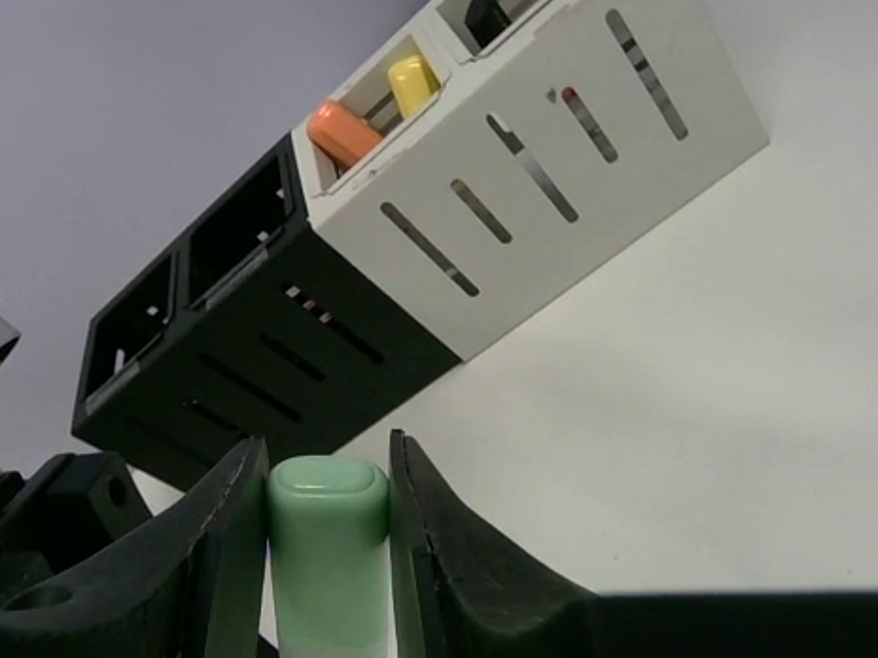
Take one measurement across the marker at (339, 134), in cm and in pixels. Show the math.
Real size ≈ 2.5 cm
Endpoints: (325, 152), (355, 116)
Size in the image = √((355 − 325)² + (152 − 116)²) = 47 px
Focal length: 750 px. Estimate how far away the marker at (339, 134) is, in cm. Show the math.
Distance = focal length × real size / size in the image = 750 × 2.5 / 47 = 39.9 cm
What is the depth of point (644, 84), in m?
0.330
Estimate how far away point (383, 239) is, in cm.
36.1
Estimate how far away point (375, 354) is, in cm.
41.6
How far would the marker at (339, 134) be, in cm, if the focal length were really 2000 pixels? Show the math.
Distance = focal length × real size / size in the image = 2000 × 2.5 / 47 = 106.4 cm
